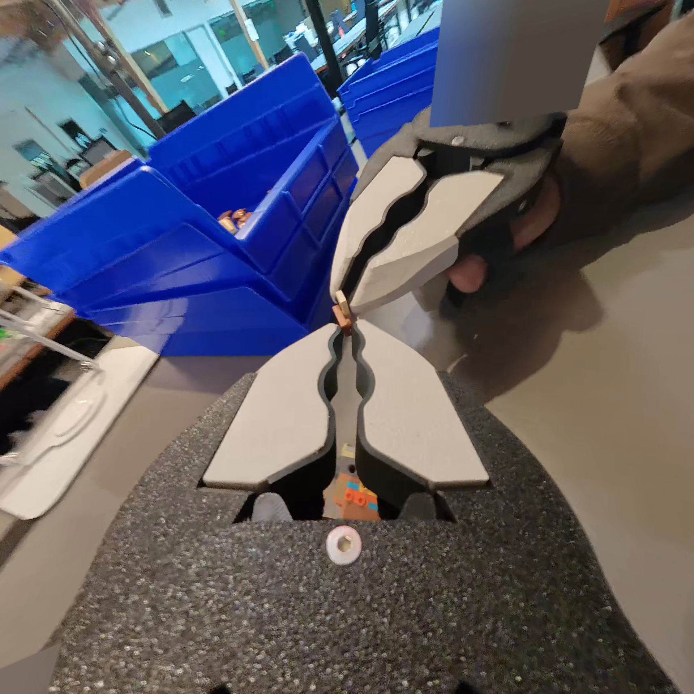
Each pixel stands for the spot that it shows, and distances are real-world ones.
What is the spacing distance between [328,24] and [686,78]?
20.239ft

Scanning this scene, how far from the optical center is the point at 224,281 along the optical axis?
20.9cm

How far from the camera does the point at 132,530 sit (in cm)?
5.5

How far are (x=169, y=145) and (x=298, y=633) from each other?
47.4cm

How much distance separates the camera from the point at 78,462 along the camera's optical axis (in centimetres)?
32.5

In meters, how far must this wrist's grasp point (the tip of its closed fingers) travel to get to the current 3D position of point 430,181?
0.104

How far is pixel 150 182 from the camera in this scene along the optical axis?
0.488 ft

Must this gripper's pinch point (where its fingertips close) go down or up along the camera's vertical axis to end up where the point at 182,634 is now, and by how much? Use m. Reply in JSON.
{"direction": "down", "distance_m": 0.049}

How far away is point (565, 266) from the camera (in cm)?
22.6

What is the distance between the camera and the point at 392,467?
0.066 m

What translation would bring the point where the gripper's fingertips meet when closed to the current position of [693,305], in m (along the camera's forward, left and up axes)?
(0.029, -0.206, 0.015)

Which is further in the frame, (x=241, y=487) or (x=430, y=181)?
(x=430, y=181)

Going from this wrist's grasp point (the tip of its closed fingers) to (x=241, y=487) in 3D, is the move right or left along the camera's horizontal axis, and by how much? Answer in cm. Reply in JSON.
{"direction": "left", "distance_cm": 2.2}

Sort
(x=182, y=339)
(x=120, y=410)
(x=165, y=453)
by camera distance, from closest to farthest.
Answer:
(x=165, y=453), (x=182, y=339), (x=120, y=410)

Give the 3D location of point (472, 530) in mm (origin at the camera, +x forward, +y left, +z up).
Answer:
(55, -24, -35)

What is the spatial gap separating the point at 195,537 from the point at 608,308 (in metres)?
0.252

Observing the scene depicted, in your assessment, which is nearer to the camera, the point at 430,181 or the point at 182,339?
the point at 430,181

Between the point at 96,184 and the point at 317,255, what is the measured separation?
1.040 feet

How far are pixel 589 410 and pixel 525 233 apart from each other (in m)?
0.110

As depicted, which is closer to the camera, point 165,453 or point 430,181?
point 165,453

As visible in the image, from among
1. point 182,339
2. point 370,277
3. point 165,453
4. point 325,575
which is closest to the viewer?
point 325,575

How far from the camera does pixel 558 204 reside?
0.651ft

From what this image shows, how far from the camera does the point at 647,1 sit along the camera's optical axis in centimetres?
88.7

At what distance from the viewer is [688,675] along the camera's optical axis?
0.334ft

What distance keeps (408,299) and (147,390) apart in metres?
0.336

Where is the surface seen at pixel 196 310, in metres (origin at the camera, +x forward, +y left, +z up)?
(0.249, 0.129, 0.031)

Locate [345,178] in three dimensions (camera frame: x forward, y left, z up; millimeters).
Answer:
(284, 1, 164)
